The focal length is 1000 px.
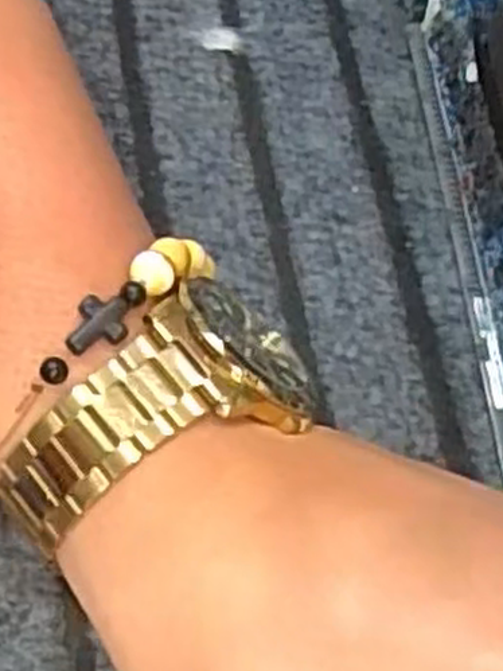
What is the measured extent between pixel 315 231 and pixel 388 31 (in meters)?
0.085

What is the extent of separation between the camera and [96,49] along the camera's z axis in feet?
1.067

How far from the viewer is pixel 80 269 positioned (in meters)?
0.216

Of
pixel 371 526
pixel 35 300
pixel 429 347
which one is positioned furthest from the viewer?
pixel 429 347

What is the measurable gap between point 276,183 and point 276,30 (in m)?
0.061

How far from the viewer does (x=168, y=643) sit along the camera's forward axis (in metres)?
0.187

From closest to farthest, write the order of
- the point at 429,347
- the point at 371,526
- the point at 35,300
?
the point at 371,526 < the point at 35,300 < the point at 429,347

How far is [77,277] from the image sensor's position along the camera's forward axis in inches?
8.47

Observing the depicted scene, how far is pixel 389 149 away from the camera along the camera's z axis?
31.9 cm

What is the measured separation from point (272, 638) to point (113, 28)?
22.4 centimetres

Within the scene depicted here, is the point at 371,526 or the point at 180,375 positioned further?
the point at 180,375

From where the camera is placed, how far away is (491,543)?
17.9 centimetres

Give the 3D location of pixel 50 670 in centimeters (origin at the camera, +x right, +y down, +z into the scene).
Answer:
(-4.9, 8.1, 24.4)

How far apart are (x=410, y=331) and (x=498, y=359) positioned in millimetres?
31

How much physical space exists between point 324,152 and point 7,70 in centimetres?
11.7

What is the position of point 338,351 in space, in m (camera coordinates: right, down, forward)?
(0.025, 0.004, 0.287)

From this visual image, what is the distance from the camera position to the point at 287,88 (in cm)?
32.6

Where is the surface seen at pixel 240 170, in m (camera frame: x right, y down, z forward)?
(-0.004, -0.052, 0.311)

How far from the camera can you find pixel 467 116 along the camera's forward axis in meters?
0.292

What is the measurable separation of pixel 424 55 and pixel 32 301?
16.8 cm

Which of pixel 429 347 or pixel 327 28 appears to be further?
pixel 327 28

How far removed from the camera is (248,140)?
1.036ft
